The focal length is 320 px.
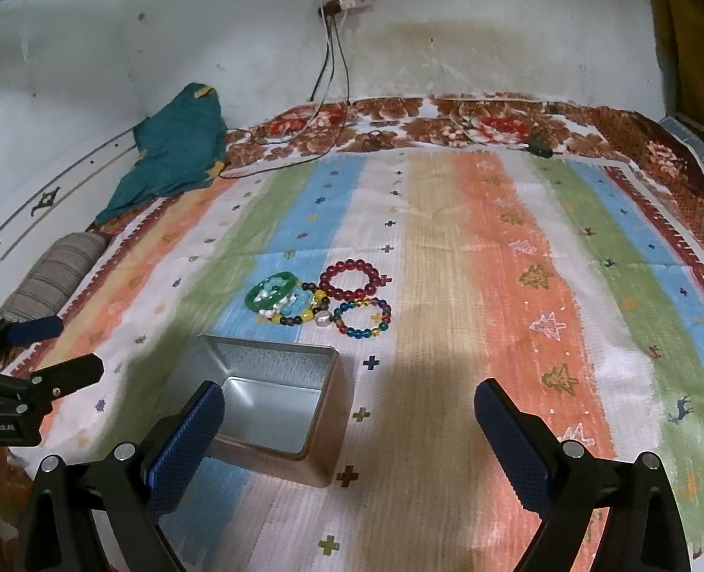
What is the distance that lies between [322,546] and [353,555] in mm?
23

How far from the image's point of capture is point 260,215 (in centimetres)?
58.0

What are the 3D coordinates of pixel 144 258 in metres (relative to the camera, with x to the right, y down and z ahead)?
(-0.434, -0.062, 0.556)

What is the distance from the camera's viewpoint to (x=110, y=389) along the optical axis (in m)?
0.306

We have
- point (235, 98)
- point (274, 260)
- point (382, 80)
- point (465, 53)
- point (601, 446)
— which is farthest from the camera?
point (235, 98)

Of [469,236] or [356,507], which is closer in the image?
[356,507]

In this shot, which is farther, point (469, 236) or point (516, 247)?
point (469, 236)

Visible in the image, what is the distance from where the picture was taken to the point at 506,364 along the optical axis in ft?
0.881

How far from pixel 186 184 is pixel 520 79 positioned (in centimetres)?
110.0

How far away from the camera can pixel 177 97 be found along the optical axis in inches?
38.13

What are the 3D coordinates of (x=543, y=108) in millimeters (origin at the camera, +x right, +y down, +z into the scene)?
(605, -577, 756)

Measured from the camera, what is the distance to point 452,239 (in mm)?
420

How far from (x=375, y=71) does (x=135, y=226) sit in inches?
34.10

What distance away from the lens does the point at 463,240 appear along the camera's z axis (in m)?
0.412

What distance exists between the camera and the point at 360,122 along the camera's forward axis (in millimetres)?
883

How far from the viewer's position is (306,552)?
16.4cm

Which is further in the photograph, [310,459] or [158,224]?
[158,224]

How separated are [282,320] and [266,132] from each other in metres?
0.853

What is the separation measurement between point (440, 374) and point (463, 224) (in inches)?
10.01

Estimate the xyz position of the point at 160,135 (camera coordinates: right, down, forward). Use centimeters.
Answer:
(-73.5, -58.9, 95.3)

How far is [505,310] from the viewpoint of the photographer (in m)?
0.316

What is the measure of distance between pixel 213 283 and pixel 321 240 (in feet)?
0.579

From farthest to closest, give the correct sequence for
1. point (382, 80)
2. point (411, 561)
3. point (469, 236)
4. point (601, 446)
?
point (382, 80) → point (469, 236) → point (601, 446) → point (411, 561)
